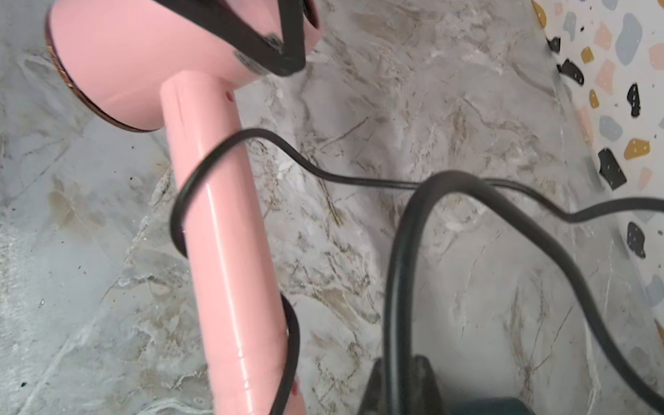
Input: Please report the distance between the lens and point (493, 412). Measure in centimeters. Roughly is fine. Answer in a sentence.
Output: Point (493, 412) has a depth from the camera of 37 cm.
Input: Depth reading at point (240, 374)? Measure in centimeters. Roughly is fine. Answer in a sentence.
Output: From the lens, point (240, 374) is about 18 cm away.
Input: Estimate the real-world distance between point (427, 400) and point (637, 184). Measure in centimeters. Roughly is fine. Answer in a sentence.
Output: Between point (427, 400) and point (637, 184), the distance is 57 cm.
Input: Not the pixel distance, the real one: how far is point (258, 70) from point (493, 412)? Measure in centimeters. Roughly is fine. Answer in a sentence.
Output: Going straight from point (258, 70) to point (493, 412) covers 35 cm.
